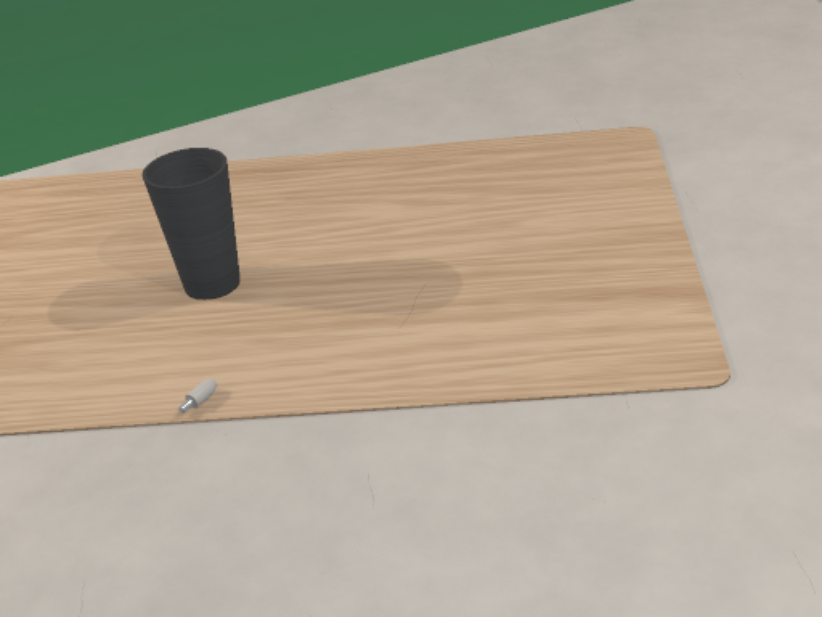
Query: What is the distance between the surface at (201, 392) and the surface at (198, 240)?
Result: 14.0 cm
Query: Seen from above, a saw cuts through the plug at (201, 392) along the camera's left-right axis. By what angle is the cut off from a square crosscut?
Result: 38°
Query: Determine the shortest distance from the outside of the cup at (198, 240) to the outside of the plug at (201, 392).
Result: 11.8 cm
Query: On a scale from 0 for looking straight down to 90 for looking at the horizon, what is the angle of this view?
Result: 56°
